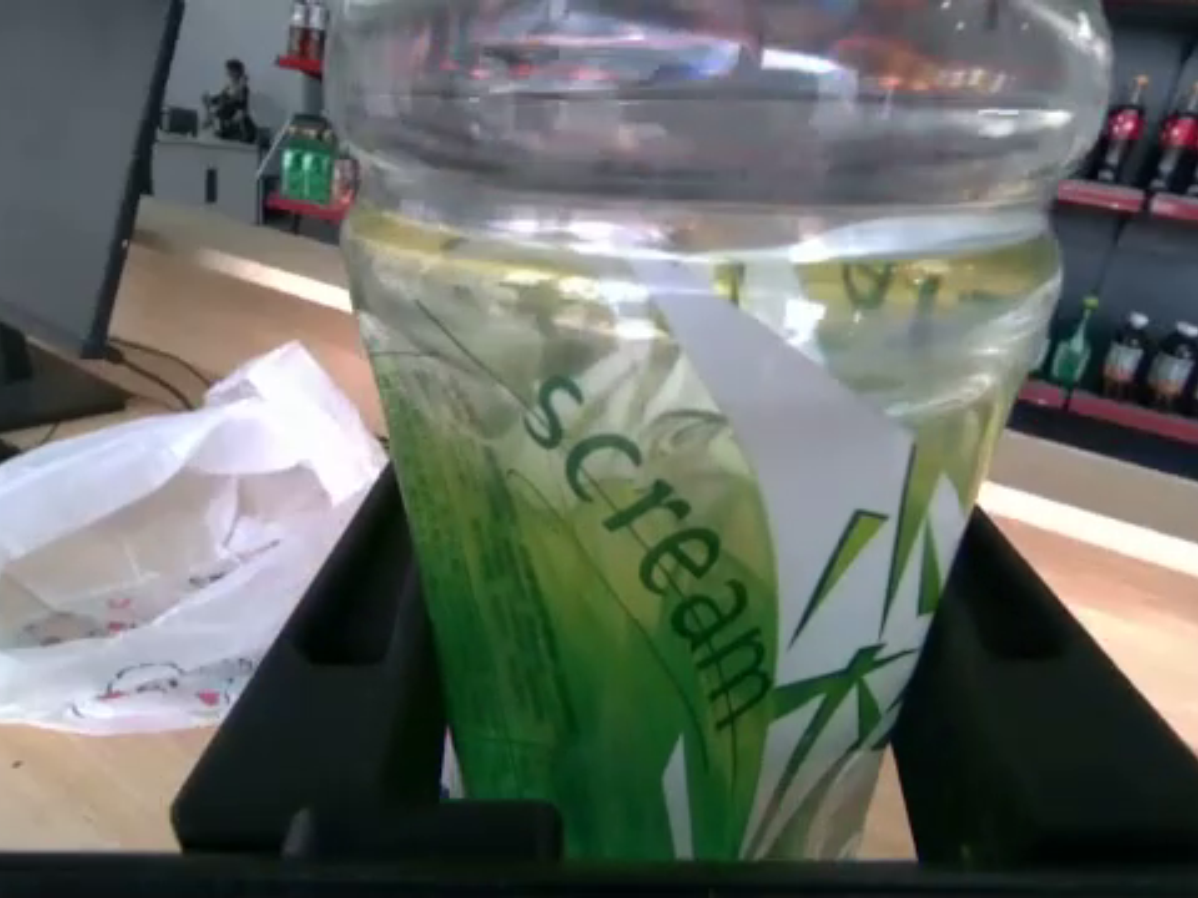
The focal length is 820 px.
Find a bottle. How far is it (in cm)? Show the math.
Location: (1129, 345)
Edge pixels: (1115, 396), (1138, 312)
Span in the image = √((1138 − 1115)² + (396 − 312)²) = 87 px
Physical span ≈ 18.5 cm
Distance = focal length × physical span / span in the image = 820 × 18.5 / 87 = 174.4 cm
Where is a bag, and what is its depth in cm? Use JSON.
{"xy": [76, 607], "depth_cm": 48.5}
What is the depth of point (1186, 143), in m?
1.628
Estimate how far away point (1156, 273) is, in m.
1.857
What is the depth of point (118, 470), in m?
0.548
